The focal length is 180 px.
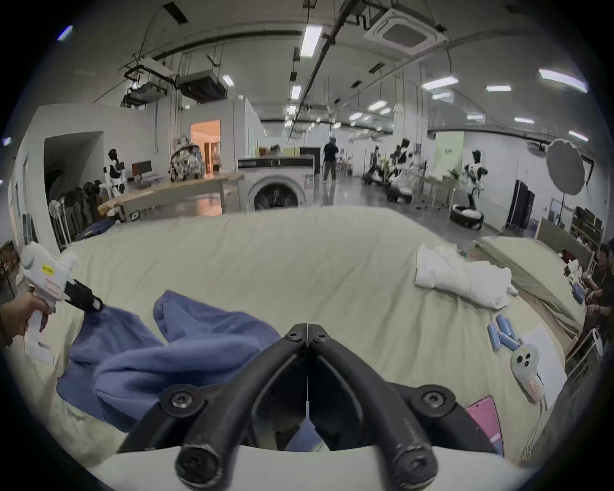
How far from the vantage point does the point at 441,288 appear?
337mm

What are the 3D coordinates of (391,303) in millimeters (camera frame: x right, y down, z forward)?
(166, 115, 322)

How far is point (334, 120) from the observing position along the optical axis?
664.3 cm

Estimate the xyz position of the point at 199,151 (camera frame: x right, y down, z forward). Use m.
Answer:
(-0.759, -0.664, 1.032)

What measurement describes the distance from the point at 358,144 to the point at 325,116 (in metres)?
1.898

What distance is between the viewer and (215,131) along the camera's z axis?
489.8 centimetres

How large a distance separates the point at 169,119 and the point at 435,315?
23.123 feet

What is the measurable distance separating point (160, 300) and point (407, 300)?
1.682ft

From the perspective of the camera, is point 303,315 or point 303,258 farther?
point 303,258

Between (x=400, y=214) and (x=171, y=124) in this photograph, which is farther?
(x=171, y=124)

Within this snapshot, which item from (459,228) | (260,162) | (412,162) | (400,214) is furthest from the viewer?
(412,162)

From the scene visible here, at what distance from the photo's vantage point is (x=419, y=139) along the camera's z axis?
16.215 ft

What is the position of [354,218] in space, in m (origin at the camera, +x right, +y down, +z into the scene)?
(0.204, -0.117, 0.764)

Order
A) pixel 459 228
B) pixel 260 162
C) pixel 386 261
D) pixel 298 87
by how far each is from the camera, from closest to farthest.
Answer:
pixel 386 261
pixel 260 162
pixel 459 228
pixel 298 87

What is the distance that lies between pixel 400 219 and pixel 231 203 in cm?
118.9

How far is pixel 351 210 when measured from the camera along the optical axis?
0.877m

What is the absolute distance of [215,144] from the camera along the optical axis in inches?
201.55

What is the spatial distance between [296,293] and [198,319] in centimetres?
19.6

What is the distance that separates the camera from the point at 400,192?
143.01 inches

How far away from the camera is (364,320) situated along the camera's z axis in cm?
29.1

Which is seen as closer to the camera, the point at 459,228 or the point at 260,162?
the point at 260,162

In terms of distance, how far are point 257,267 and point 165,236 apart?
0.478 metres

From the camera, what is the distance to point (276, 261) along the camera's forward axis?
457 millimetres
